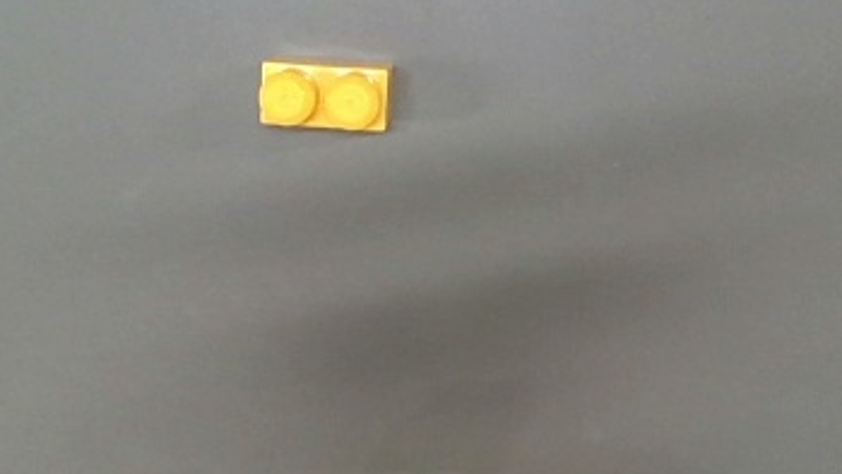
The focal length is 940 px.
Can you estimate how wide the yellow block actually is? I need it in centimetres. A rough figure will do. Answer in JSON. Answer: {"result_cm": 3}
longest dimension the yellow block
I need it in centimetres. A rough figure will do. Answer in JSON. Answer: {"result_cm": 6}
